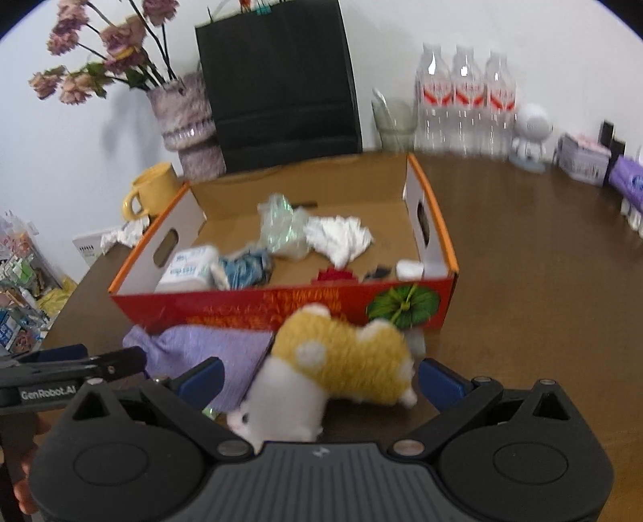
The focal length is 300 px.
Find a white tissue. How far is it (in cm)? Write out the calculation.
Location: (340, 238)
Edges: (317, 217), (359, 254)
Span in the image = sqrt((359 - 317)^2 + (254 - 217)^2) = 56 px
Actual span: about 6.0 cm
Depth = focal length * actual span / span in the image = 300 * 6.0 / 56 = 32.1 cm
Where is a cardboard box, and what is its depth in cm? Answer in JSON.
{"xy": [387, 191], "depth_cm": 39.4}
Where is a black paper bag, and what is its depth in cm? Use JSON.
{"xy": [277, 71], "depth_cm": 38.9}
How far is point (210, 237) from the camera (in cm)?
41.7
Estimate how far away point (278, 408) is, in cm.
18.1
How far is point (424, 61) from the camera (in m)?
0.39
